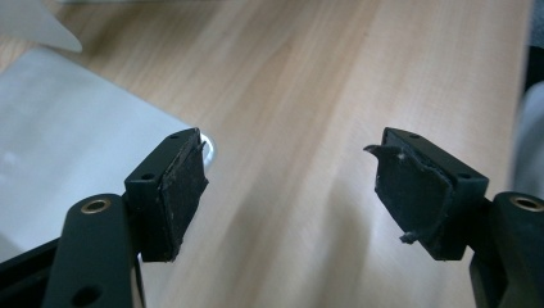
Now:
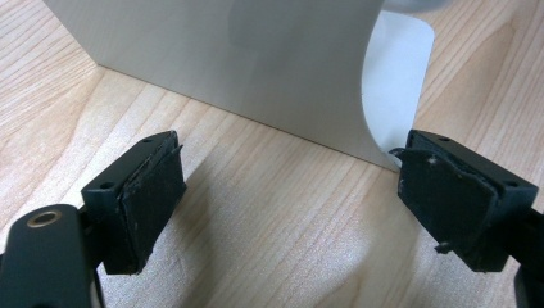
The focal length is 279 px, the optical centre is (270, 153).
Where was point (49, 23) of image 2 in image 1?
out of view
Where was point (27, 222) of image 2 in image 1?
on the gripper
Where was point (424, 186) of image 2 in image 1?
on the gripper
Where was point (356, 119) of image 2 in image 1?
moved
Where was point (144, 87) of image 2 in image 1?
out of view
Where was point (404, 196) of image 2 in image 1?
on the gripper
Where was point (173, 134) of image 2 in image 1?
on the gripper
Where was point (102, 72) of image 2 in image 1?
out of view
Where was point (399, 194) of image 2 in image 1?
on the gripper
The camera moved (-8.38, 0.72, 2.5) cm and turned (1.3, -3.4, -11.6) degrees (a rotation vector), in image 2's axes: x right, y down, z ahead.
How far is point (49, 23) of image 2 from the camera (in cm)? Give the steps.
Same point in image 1: out of view, so can't triangulate
Estimated depth ≈ 13.5 cm
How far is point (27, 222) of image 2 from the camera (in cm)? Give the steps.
Same point in image 1: it moves with the camera, so can't triangulate
Estimated depth ≈ 5.7 cm
